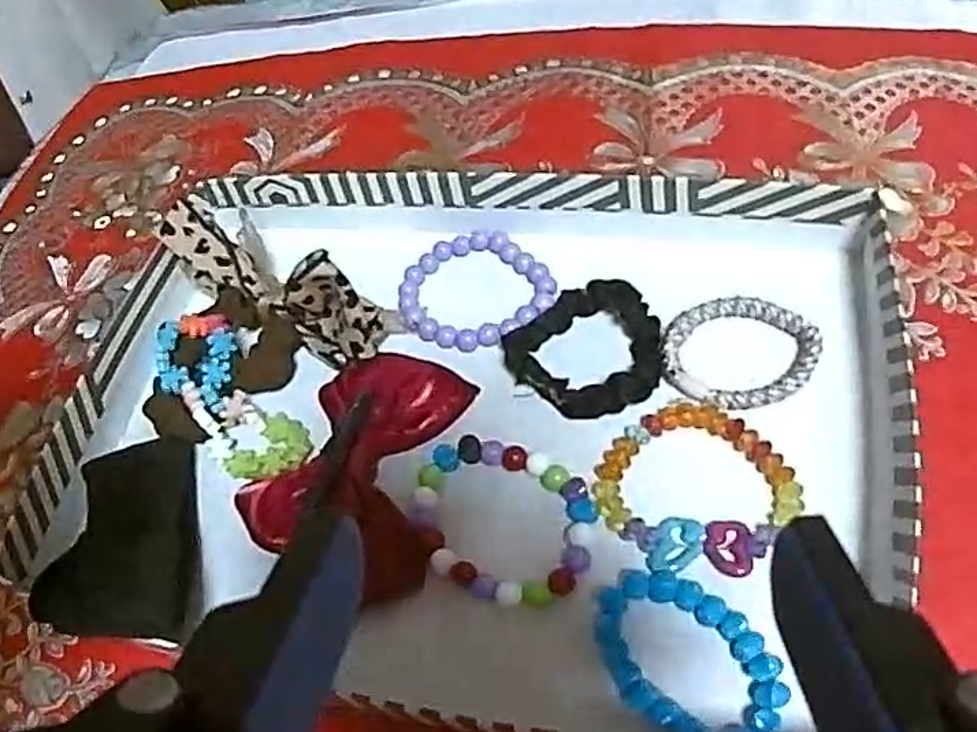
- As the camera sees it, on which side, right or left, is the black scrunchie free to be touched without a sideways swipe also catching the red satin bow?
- Right.
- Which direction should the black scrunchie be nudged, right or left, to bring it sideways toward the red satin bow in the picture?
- Left.
